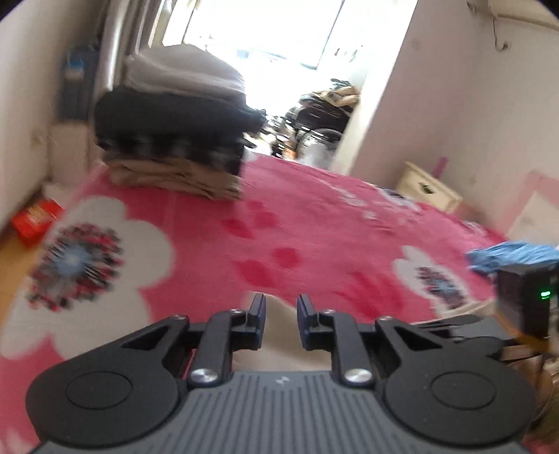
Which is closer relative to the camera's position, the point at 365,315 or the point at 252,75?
the point at 365,315

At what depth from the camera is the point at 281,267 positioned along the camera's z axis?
31.7 centimetres

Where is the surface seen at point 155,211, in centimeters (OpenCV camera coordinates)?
(-16.8, -3.6, 31.8)

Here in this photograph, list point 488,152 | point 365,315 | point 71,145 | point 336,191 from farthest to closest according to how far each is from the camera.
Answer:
point 488,152 → point 71,145 → point 336,191 → point 365,315

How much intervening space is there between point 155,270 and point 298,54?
11.015 feet

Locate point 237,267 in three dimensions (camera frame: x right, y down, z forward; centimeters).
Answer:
(-4.9, 3.3, 28.9)

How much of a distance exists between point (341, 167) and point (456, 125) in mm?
1083

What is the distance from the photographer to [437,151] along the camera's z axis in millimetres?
1732

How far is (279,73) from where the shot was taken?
2735 mm

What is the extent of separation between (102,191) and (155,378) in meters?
0.369

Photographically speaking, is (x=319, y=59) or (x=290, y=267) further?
(x=319, y=59)

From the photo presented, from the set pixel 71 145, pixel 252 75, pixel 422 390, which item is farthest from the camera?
pixel 252 75

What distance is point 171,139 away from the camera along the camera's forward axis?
1.122 feet

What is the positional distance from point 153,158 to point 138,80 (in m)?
0.135

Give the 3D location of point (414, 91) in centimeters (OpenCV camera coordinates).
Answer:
(96.3, -106.3, 148.2)

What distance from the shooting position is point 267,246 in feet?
1.135

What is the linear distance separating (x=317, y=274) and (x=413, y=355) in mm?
270

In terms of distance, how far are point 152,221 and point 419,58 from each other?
201.1cm

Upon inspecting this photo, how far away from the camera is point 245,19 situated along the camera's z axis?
2260 millimetres

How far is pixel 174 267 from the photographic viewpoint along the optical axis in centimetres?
25.4

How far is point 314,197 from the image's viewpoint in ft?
1.757

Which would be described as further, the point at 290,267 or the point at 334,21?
the point at 334,21

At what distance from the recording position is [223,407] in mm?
48
